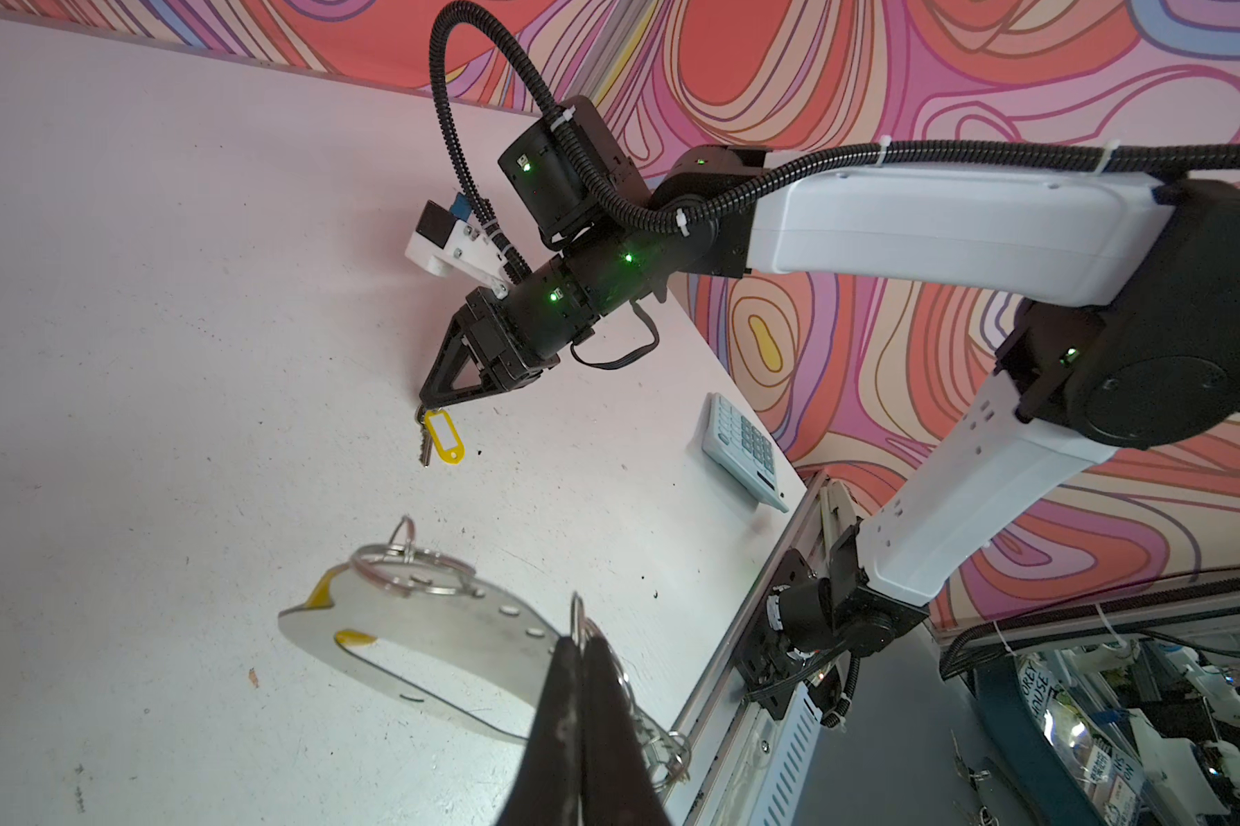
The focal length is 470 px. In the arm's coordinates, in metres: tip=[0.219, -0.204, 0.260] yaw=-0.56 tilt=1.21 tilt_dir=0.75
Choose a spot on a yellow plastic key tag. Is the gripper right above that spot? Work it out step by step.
Yellow plastic key tag: pixel (447, 440)
Going straight down, the gripper lands at: (322, 750)
Offset right in the image ≈ 0.035 m
Offset up in the image ≈ 0.202 m
Image right, in the arm's axes = (cos(yaw), sin(yaw)) = (cos(-0.56), sin(-0.56)) = (0.847, -0.531)
Image up, in the arm's axes = (-sin(yaw), cos(yaw)) = (0.531, 0.847)
Move = offset right × image right + offset up × image up = 0.035 × (0.847, -0.531) + 0.202 × (0.531, 0.847) = (0.137, 0.153) m
Target = tip + move = (0.219, -0.204) + (0.137, 0.153) = (0.356, -0.051) m
Distance to move = √(0.137² + 0.153²) = 0.205 m
Lined up (within 0.02 m)? 0.205 ≥ 0.02, so no
